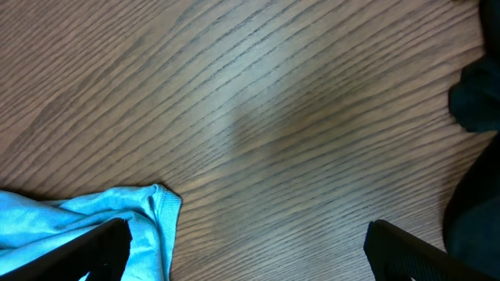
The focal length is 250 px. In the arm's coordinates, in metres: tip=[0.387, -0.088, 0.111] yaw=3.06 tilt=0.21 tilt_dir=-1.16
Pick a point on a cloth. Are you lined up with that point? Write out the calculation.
Cloth: pixel (41, 225)
Going straight down, the gripper lands at: (263, 147)
Offset right in the image ≈ -0.194 m
Offset up in the image ≈ -0.072 m
Image right, in the arm's axes = (cos(yaw), sin(yaw)) = (cos(3.06), sin(3.06)) = (-0.997, 0.082)
Image up, in the arm's axes = (-sin(yaw), cos(yaw)) = (-0.082, -0.997)
Move = offset right × image right + offset up × image up = -0.194 × (-0.997, 0.082) + (-0.072) × (-0.082, -0.997) = (0.199, 0.056) m
Target = tip + move = (0.387, -0.088) + (0.199, 0.056) = (0.586, -0.032) m
Distance to move = √(0.199² + 0.056²) = 0.207 m
Lined up (within 0.02 m)? 0.207 ≥ 0.02, so no
